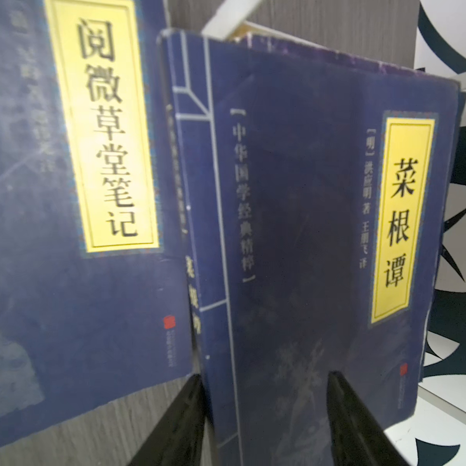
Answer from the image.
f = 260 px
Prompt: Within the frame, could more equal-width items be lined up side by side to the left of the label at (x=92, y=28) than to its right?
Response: no

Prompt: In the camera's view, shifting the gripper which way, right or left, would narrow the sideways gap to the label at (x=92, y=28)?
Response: left

